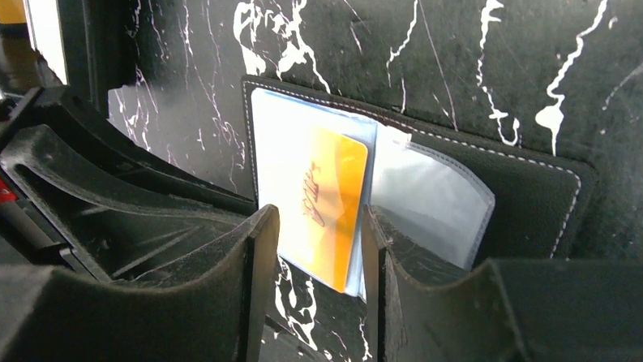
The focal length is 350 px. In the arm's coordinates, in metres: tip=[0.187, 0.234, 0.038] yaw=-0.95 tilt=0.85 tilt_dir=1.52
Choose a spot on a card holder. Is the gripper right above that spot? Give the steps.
Card holder: pixel (542, 183)
Where the gripper would land: (341, 199)
Gap right in the picture ≈ 0.074 m
Gap up in the picture ≈ 0.027 m
Picture right, in the arm's axes = (cos(yaw), sin(yaw)) = (cos(-0.95), sin(-0.95)) = (0.582, -0.813)
Picture up, in the arm's axes = (-sin(yaw), cos(yaw)) = (0.813, 0.582)
Move = gap right × picture right + gap up × picture up = 0.074 × (0.582, -0.813) + 0.027 × (0.813, 0.582) = (0.065, -0.044) m
Goal = tip + move = (0.187, 0.234) + (0.065, -0.044) = (0.252, 0.190) m
Length of the move = √(0.065² + (-0.044)²) = 0.078 m
Lined up (within 0.02 m)? 0.078 ≥ 0.02, so no
